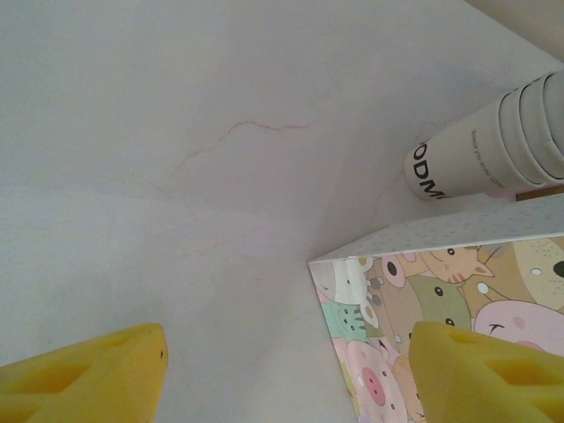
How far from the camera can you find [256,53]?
1.015 ft

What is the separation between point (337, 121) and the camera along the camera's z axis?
0.341 metres

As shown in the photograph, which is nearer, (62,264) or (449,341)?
(449,341)

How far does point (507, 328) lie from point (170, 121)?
247 mm

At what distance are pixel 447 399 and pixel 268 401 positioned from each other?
210 millimetres

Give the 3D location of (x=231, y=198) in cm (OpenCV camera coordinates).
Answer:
(-4.0, -1.0, 27.1)

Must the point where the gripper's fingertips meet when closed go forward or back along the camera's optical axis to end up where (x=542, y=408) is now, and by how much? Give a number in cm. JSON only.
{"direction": "back", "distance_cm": 3.6}

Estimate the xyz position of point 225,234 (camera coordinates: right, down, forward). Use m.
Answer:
(-0.043, 0.018, 0.263)

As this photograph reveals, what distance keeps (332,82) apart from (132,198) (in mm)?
226

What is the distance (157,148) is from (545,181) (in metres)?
0.306

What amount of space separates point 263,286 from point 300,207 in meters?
0.076

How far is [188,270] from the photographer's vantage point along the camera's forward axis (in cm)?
24.5

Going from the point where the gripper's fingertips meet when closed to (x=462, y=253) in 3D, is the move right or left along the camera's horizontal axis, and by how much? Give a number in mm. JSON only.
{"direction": "right", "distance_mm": 91}

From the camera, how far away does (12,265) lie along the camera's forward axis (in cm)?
19.7

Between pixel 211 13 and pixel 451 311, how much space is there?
292 mm

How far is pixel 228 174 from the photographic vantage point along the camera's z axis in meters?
0.274

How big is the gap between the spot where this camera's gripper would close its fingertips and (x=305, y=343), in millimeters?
198

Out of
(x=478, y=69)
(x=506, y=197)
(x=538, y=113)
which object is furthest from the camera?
(x=478, y=69)

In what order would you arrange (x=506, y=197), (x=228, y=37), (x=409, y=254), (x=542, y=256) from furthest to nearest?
1. (x=506, y=197)
2. (x=228, y=37)
3. (x=409, y=254)
4. (x=542, y=256)

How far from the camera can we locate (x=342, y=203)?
324 millimetres

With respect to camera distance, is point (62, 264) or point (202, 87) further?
point (202, 87)

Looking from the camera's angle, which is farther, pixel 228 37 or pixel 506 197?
pixel 506 197

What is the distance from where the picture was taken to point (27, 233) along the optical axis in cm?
20.4

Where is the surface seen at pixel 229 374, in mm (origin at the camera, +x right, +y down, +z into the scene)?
(-38, 116, 244)

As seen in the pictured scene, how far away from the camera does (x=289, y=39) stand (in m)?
0.332

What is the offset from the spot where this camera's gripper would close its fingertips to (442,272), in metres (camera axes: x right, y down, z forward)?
(0.086, -0.001, 0.095)

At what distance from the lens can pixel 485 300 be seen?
170 mm
